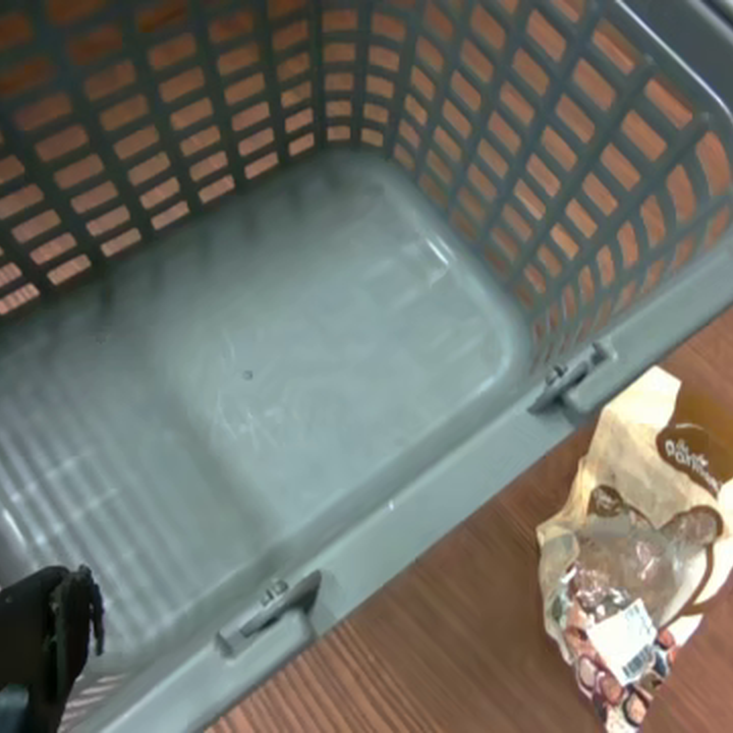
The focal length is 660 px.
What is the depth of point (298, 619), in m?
0.16
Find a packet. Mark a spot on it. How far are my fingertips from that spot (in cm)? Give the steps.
Where the fingertips would meet: at (409, 601), depth ≈ 9.5 cm
Packet: at (685, 477), depth ≈ 43.5 cm
Ahead = object depth - fingertip depth = 43.5 - 9.5 = 34.0 cm
Right of the fingertips ≈ 17.9 cm
Down from the fingertips ≈ 3.9 cm
Distance = sqrt(ahead^2 + right^2 + down^2) = sqrt(34.0^2 + 17.9^2 + 3.9^2) = 38.6 cm
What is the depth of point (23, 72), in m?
0.30
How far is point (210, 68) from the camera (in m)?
0.37
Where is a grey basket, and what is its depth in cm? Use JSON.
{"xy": [222, 373], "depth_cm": 43.4}
